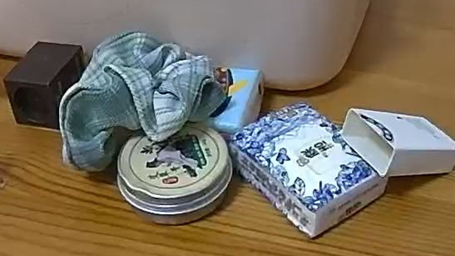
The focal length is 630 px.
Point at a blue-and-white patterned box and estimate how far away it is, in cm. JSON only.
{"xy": [289, 153], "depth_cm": 28.9}
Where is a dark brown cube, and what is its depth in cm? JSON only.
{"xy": [39, 78], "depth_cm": 31.0}
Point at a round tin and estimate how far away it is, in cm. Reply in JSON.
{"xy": [174, 180], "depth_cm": 27.7}
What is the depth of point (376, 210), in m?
0.297
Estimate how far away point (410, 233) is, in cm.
28.9
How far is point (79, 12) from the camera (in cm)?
32.5
